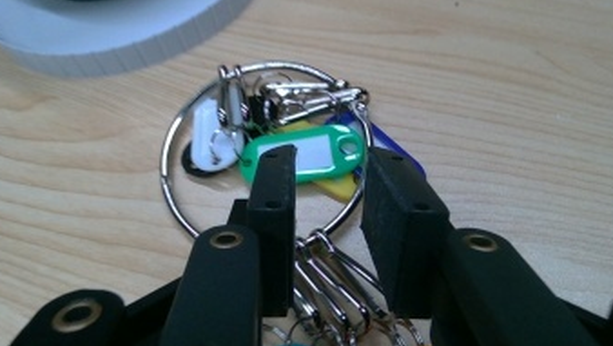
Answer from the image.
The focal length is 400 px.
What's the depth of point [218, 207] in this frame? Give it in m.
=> 0.152 m
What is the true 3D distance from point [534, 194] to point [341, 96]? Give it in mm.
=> 81 mm
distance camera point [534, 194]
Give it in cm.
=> 14.5 cm
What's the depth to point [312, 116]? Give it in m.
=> 0.164 m
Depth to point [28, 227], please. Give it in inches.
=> 6.1 in
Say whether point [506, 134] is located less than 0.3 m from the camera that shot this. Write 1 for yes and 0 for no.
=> 1
